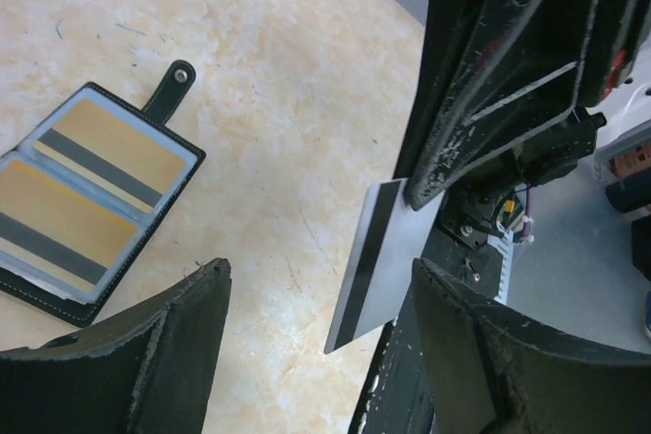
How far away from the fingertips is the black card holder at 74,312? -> about 17.7 cm
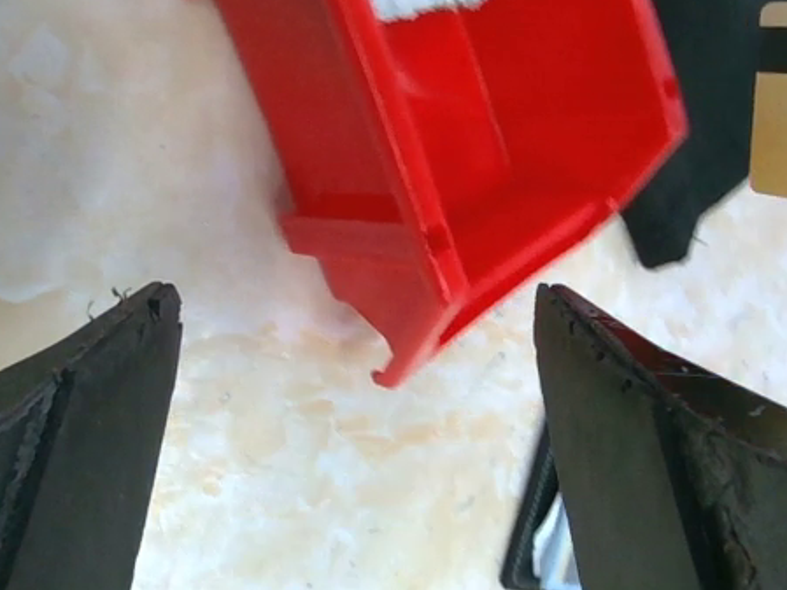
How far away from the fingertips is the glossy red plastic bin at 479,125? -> about 17.5 cm
